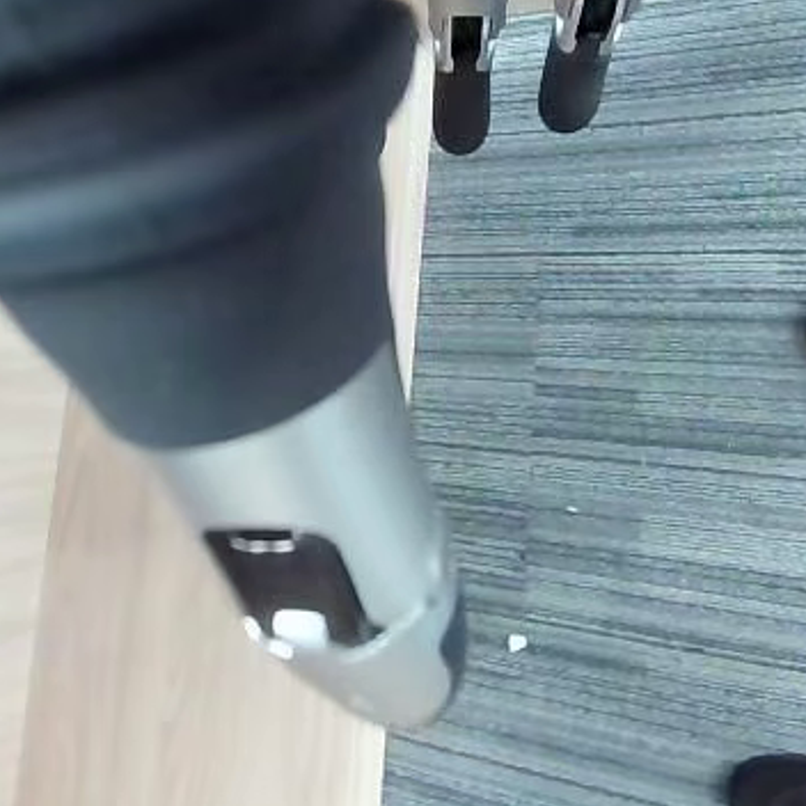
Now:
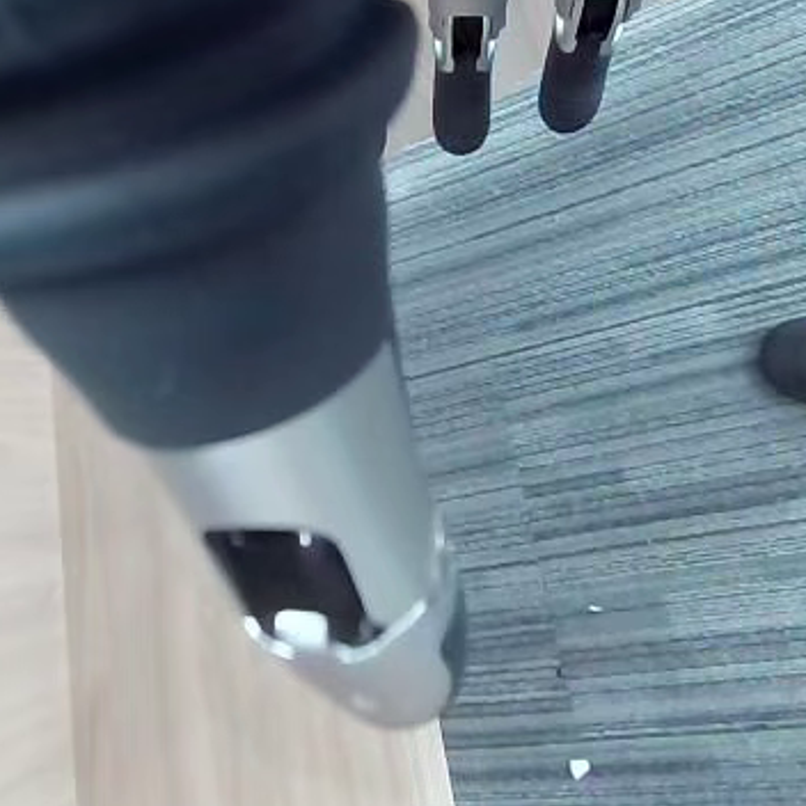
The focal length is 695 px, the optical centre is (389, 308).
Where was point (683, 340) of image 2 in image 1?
[736, 282]
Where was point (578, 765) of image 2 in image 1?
[516, 640]
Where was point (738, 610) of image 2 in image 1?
[709, 543]
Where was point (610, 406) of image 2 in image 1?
[643, 329]
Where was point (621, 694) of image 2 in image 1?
[574, 591]
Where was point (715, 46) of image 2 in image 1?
out of view
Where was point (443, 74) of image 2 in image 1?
on the gripper
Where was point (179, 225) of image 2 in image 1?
on the gripper
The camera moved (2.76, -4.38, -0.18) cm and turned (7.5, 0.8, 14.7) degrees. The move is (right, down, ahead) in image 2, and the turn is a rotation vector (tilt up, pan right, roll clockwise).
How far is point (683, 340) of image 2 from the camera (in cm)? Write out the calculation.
Same point in image 1: (736, 282)
Lens distortion: small
With the camera's turn undone = (736, 282) rotated by (-7.5, -0.8, -14.7) degrees = (716, 287)
Shift in y = 287 - 340 = -53 px
Pixels from centre = 287 - 308 = -21 px
Depth = (focal length * move down - pixels from centre * move ahead) / shift = (695 * (-4.38) - (-21) * (-0.18)) / (-53) = (-3044.1 - 3.78) / (-53) = -3047.88 / (-53) = 57.5 cm
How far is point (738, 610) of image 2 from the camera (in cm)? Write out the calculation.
Same point in image 1: (709, 543)
Lens distortion: small
With the camera's turn undone = (709, 543) rotated by (-7.5, -0.8, -14.7) degrees = (775, 553)
Shift in y = 553 - 610 = -57 px
Pixels from centre = 553 - 308 = 245 px
Depth = (focal length * move down - pixels from centre * move ahead) / shift = (695 * (-4.38) - 245 * (-0.18)) / (-57) = (-3044.1 - (-44.1)) / (-57) = -3000 / (-57) = 52.6 cm
